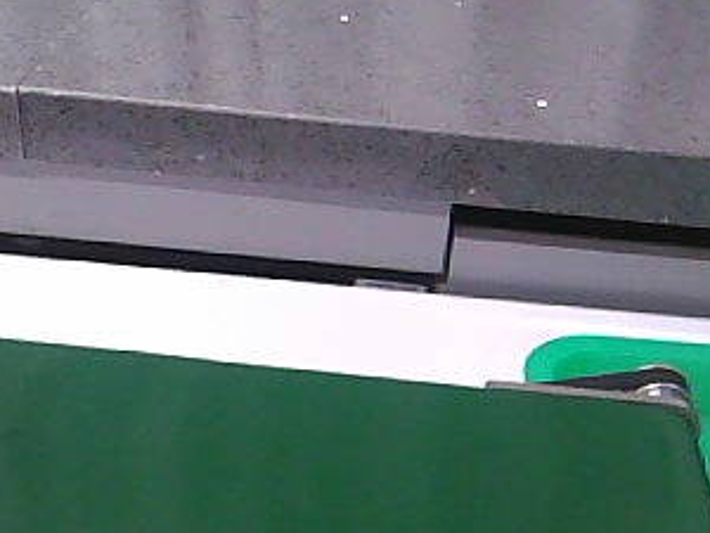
Given 30 centimeters, is pixel <318, 249> nearer the camera than that?
No

camera to pixel <147, 178> distance pls
About 59.5 centimeters

What's the depth of pixel <318, 489> in this frame?
About 37.3 centimeters

Say the depth of pixel <152, 24>.
About 67.5 centimeters

Could you figure out which of pixel <313, 382> and pixel <360, 41> is farther away?
Pixel <360, 41>

